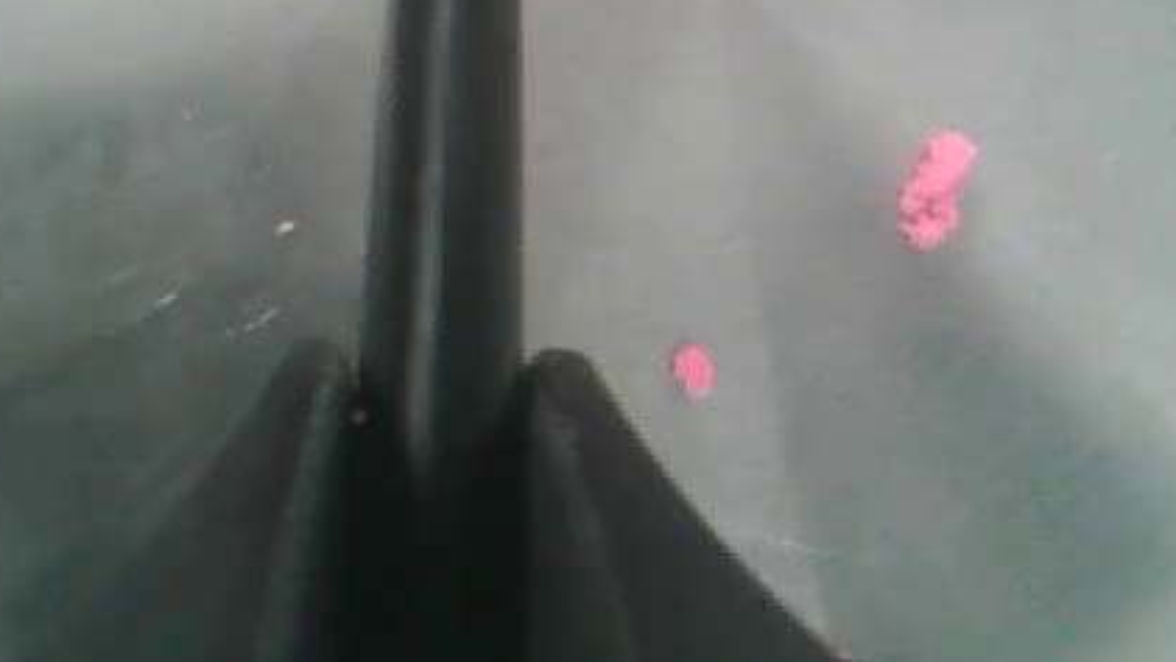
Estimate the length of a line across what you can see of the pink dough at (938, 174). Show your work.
Real span ≈ 1.6 cm
Edges: (919, 249), (949, 133)
Apparent span = √((949 − 919)² + (249 − 133)²) = 120 px
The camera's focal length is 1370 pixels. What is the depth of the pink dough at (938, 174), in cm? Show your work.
Depth = focal length × real span / apparent span = 1370 × 1.6 / 120 = 18.3 cm
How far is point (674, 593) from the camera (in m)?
0.083
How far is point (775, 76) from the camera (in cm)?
18.0
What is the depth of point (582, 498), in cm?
9.4
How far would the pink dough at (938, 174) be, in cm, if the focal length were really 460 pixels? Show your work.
Depth = focal length × real span / apparent span = 460 × 1.6 / 120 = 6.1 cm
